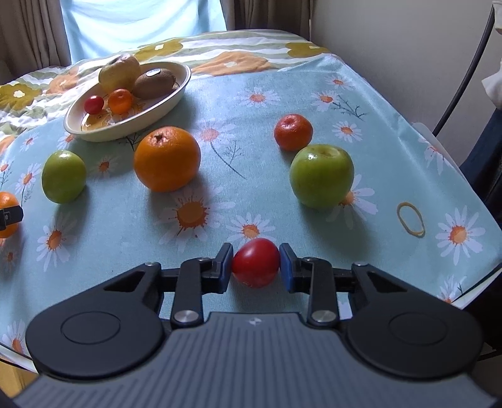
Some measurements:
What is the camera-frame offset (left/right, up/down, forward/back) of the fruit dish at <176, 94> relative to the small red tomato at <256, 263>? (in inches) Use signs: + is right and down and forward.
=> -3.7, -6.1, 5.0
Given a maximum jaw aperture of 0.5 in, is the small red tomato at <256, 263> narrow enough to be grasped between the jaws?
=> No
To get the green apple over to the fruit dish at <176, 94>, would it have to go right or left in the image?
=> left
